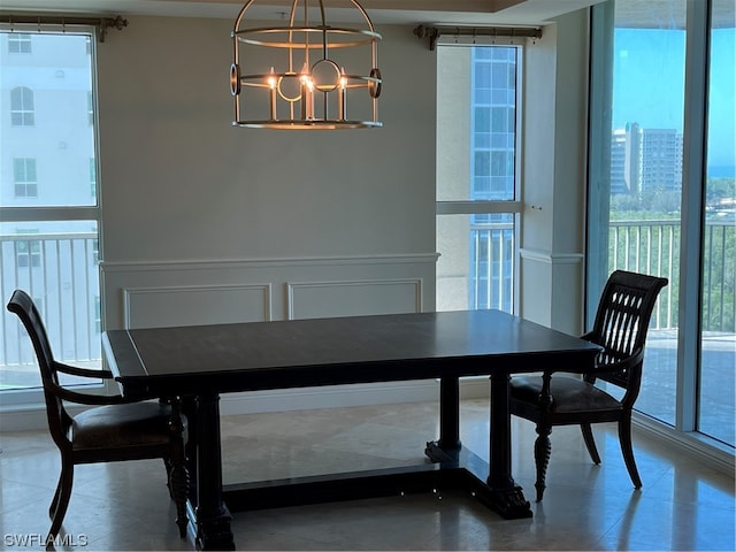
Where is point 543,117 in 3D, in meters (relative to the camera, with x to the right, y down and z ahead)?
(1.05, -0.95, 5.48)

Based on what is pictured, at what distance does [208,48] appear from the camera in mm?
5055

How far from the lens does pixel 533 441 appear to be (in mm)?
4781

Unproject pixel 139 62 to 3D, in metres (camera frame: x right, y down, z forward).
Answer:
(-1.24, -1.16, 4.97)

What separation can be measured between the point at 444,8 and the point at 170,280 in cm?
212

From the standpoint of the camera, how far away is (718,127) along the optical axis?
4387mm

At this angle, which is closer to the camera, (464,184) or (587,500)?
(587,500)

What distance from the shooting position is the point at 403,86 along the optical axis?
5.36 meters

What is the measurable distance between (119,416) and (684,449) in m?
2.74

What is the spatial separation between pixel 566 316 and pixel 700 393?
3.70ft

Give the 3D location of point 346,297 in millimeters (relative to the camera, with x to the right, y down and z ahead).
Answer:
(-126, 126, 5434)

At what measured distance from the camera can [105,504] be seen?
12.8 feet

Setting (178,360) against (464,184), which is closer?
(178,360)

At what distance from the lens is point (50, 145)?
16.5 ft

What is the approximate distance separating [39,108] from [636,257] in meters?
3.36

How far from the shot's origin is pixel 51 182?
16.5 feet

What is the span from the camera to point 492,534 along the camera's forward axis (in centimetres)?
358

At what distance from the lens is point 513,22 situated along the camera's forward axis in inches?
211

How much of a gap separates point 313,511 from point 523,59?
3179 millimetres

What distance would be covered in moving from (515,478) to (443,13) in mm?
2501

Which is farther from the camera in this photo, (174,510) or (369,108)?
(369,108)
